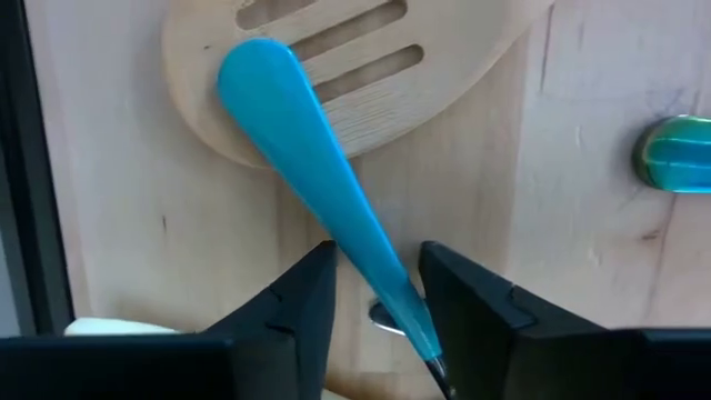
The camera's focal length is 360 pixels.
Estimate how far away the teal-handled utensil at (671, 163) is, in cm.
8.8
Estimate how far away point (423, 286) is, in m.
0.104
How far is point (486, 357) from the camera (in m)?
0.071
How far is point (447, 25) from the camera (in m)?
0.089
